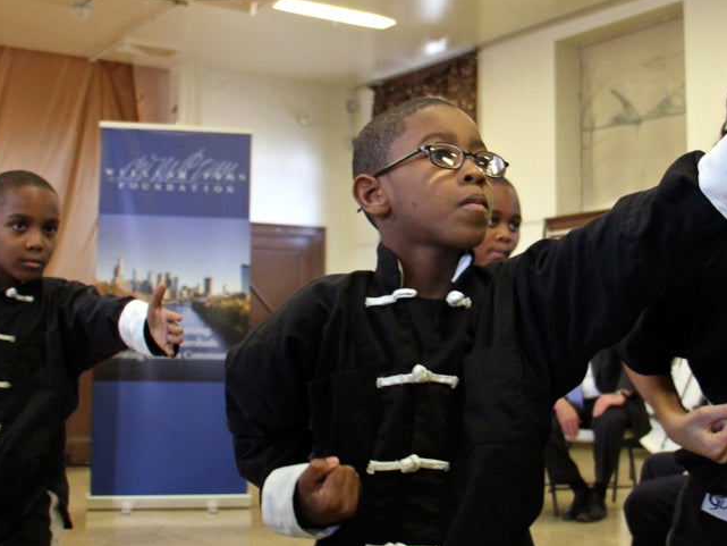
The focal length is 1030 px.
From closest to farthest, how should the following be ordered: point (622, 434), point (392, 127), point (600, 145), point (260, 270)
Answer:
1. point (392, 127)
2. point (622, 434)
3. point (600, 145)
4. point (260, 270)

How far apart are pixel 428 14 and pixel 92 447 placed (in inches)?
208

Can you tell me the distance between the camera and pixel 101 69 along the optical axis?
11696 mm

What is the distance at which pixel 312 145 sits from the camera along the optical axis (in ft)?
41.5

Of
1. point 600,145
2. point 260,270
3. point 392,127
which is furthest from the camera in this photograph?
point 260,270

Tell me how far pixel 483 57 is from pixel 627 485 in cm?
526

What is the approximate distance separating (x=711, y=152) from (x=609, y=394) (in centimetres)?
501

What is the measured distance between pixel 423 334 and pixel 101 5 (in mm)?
8994

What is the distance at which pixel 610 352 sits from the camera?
5.84 metres

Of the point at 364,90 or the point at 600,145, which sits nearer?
the point at 600,145

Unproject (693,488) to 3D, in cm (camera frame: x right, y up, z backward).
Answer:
(53, -34, -160)

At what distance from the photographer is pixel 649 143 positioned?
9.30 metres

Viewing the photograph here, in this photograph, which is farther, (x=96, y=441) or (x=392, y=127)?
(x=96, y=441)

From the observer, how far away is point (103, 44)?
11.1m

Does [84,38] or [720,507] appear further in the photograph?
[84,38]

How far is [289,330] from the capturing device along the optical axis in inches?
62.7

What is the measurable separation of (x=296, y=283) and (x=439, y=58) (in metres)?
3.12

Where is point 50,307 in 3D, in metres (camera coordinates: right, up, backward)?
(-0.86, -0.10, -2.95)

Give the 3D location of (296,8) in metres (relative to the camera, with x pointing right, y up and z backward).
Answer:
(-0.61, 2.47, -9.78)

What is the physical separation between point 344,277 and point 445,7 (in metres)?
8.31

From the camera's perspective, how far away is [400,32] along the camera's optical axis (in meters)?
10.4

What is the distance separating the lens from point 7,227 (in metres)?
2.91

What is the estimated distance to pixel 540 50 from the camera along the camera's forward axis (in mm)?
10181
